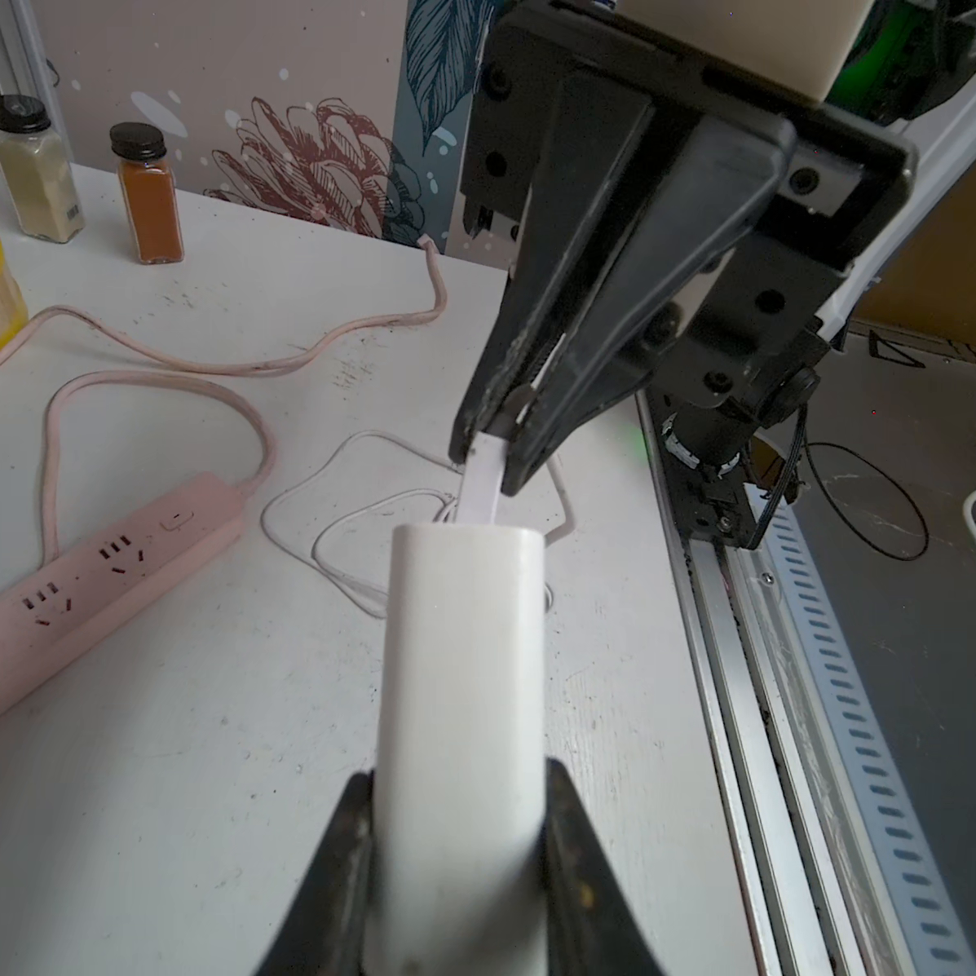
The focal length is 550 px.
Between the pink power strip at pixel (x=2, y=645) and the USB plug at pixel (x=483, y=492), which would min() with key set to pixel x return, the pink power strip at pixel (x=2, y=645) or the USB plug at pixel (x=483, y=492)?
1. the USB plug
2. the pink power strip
2
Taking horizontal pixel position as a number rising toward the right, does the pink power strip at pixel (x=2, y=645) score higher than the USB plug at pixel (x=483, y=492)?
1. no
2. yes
1
